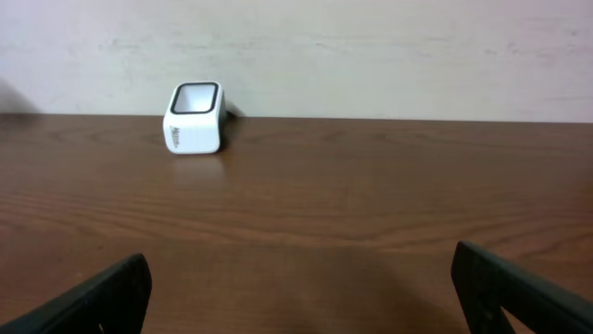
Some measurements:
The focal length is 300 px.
1. Give the 3D distance separating the point at [378, 176] and the point at [82, 50].
(1) 0.61 meters
(2) 0.30 meters
(3) 1.26 meters
(4) 2.60 meters
(1)
2. depth of the point at [59, 173]
(1) 0.72 meters
(2) 0.45 meters
(2)
3. Which of the two, the point at [159, 29] or the point at [94, 226], is further from the camera?
(1) the point at [159, 29]
(2) the point at [94, 226]
(1)
4. For this image, determine the depth of the point at [82, 50].
(1) 0.59 meters
(2) 1.18 meters
(3) 2.36 meters
(4) 0.29 meters
(1)
5. Report the depth value at the point at [365, 299].
(1) 0.13 meters
(2) 0.27 meters
(2)
6. How far does the camera sit from the point at [579, 172]?
(1) 0.43 meters
(2) 0.94 meters
(1)
